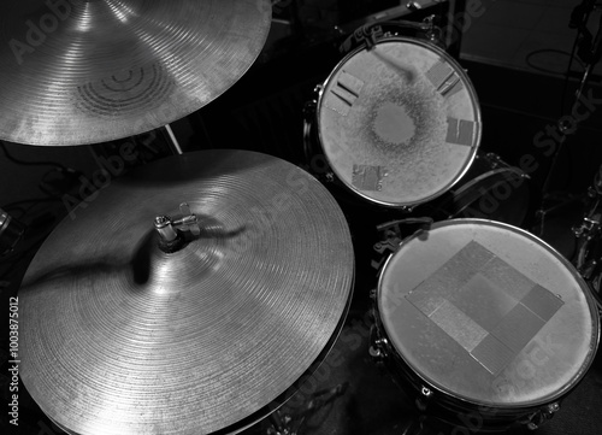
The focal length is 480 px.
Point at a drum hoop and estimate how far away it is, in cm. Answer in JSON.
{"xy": [464, 81], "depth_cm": 88.3}
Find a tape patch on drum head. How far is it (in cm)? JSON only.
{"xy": [485, 305], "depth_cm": 71.6}
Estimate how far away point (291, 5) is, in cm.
109.5
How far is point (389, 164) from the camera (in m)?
0.87
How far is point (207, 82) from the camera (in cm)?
60.2
